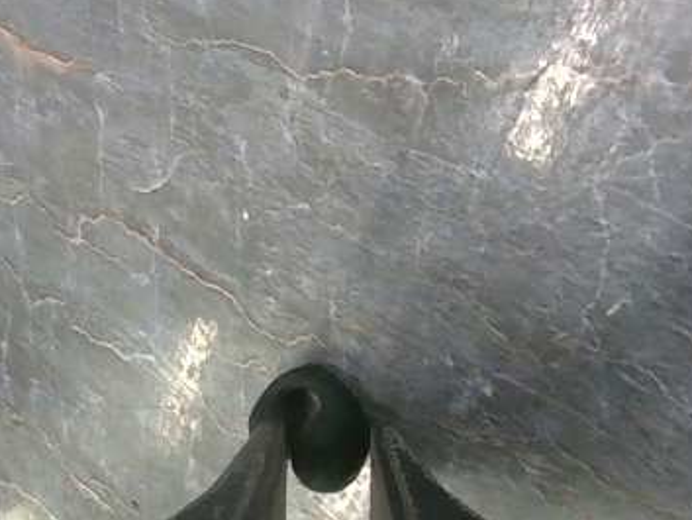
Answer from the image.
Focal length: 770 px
the spot at pixel (x=120, y=379) further from lens than the spot at pixel (x=214, y=79)
True or false? true
How far back from the lens is the spot at pixel (x=361, y=371)? 148 millimeters
Which is closer: the spot at pixel (x=432, y=358), the spot at pixel (x=308, y=515)? the spot at pixel (x=432, y=358)
is the camera less than 55 millimeters away from the spot at pixel (x=493, y=330)
True or false? false
Checking: how far is the spot at pixel (x=398, y=40) from my camera right now? 124 millimeters
